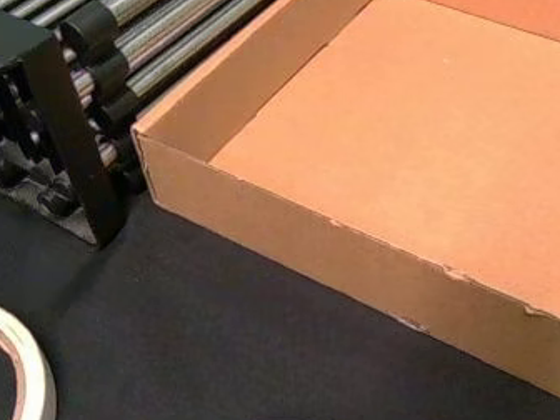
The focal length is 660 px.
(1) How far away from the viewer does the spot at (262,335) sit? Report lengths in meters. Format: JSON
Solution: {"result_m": 0.229}
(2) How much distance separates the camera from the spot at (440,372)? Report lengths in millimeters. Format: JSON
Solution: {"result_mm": 213}
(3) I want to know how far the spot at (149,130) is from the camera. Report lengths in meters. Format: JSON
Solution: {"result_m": 0.247}
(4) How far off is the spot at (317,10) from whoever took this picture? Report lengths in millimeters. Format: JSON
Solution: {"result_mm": 323}
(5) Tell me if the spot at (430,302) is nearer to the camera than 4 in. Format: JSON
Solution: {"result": false}
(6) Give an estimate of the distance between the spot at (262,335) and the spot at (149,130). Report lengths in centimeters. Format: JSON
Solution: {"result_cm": 8.5}
